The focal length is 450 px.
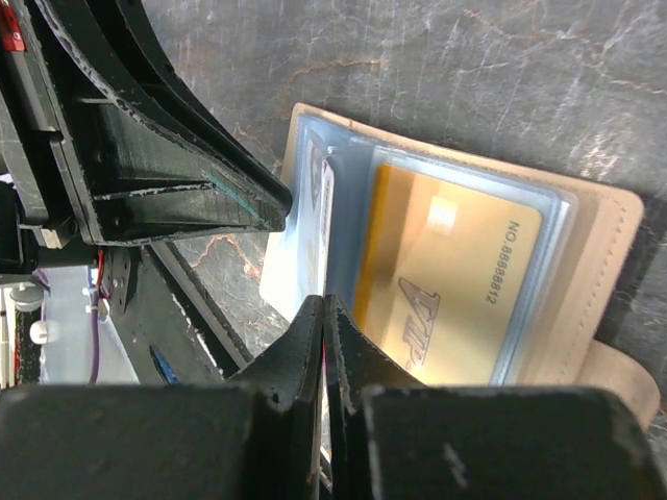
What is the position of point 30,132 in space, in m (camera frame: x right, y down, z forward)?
(-0.115, -0.044, 0.168)

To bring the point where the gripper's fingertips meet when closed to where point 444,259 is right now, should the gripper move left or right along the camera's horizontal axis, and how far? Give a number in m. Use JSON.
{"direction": "right", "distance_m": 0.038}

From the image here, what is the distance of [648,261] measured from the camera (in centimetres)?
11.4

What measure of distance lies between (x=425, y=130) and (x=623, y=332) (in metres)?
0.09

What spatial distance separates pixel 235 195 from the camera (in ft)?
0.63

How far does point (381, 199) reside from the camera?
0.16m

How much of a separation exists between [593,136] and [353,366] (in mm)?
93

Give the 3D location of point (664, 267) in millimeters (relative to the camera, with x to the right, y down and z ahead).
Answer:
(82, 4, 112)

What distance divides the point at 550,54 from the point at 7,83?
0.18 m

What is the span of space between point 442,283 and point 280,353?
71mm

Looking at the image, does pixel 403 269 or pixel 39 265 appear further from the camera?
pixel 39 265

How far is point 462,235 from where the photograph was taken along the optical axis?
139mm

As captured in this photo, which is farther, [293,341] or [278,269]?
[278,269]

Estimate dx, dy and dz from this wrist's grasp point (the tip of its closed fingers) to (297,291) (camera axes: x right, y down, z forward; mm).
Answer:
(-14, 1, 60)

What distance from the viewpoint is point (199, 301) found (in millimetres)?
327

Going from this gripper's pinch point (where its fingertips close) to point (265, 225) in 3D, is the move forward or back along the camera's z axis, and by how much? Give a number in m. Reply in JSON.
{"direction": "forward", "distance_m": 0.051}

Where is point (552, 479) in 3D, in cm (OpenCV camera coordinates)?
(1.5, 1.5, 3.0)

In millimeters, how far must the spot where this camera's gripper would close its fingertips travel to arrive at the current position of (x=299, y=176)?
76

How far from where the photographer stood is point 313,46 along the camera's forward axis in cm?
20.8

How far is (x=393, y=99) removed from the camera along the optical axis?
174mm

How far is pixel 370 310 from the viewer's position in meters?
0.17

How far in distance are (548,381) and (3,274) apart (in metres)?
0.43

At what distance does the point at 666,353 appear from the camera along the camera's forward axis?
0.11m

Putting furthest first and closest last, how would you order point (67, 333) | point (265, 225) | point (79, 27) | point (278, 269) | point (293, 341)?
point (67, 333)
point (278, 269)
point (265, 225)
point (79, 27)
point (293, 341)

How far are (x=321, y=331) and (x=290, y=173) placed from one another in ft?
0.40

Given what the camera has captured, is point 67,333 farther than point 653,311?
Yes

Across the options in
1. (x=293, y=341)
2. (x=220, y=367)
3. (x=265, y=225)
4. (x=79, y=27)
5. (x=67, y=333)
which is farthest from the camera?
(x=67, y=333)
